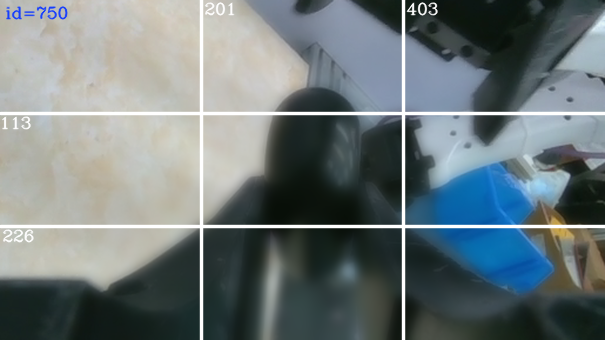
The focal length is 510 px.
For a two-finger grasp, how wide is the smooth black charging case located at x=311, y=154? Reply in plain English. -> Probably around 2.3 centimetres.
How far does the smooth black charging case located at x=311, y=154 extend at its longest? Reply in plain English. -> It comes to about 5.0 centimetres.
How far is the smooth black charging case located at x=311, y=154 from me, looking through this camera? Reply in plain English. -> Its depth is about 11.9 centimetres.
